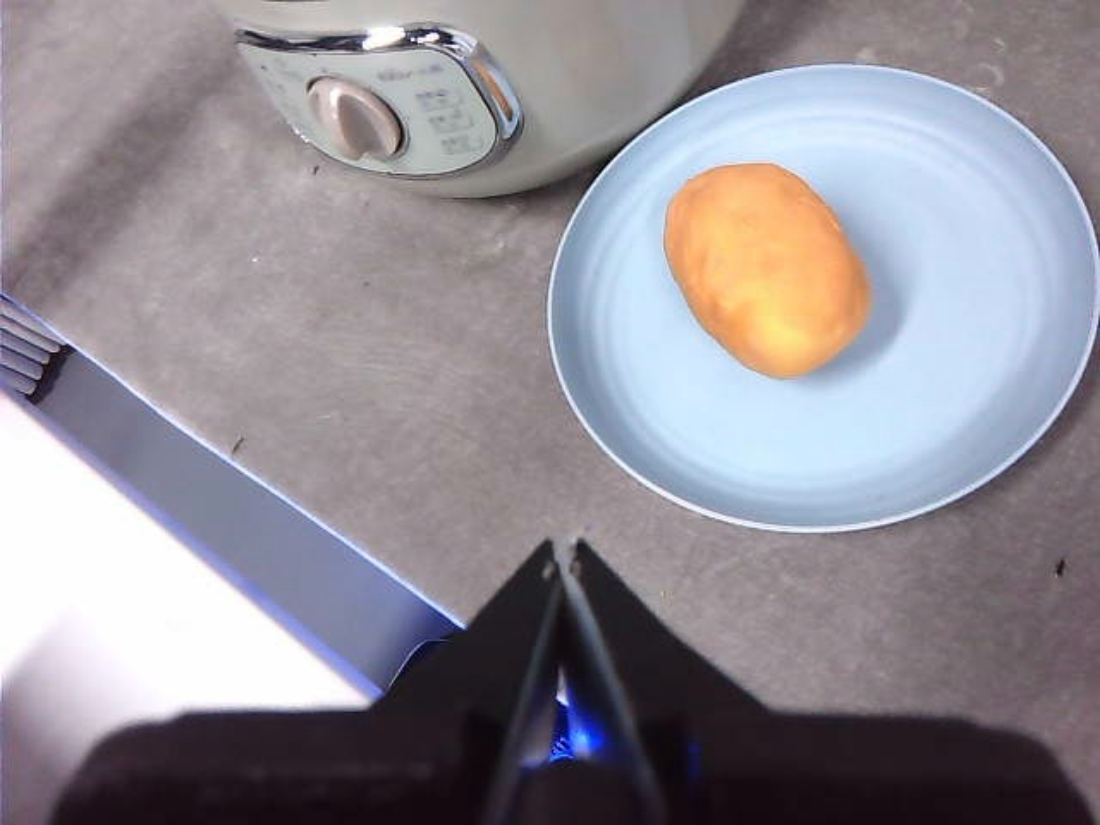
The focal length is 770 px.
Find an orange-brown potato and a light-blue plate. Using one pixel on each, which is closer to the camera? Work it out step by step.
Orange-brown potato: pixel (769, 274), depth ≈ 26.5 cm
Light-blue plate: pixel (968, 224), depth ≈ 30.6 cm
Depths: 26.5 < 30.6
Answer: orange-brown potato
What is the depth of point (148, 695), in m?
0.347
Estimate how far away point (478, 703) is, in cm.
8.0
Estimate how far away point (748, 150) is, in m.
0.345
